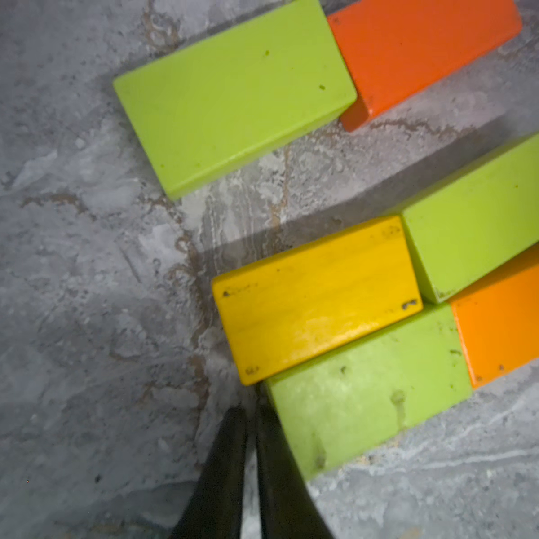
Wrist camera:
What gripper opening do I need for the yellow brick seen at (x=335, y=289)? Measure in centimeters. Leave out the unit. 2.6
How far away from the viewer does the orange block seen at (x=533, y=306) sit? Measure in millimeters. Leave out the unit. 89
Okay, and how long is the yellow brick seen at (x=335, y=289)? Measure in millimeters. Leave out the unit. 53
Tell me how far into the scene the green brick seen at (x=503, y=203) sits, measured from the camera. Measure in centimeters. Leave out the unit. 8.8
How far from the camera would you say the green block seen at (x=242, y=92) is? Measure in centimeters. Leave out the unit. 7.9
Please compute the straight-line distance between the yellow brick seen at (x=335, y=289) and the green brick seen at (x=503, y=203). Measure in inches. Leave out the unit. 2.2
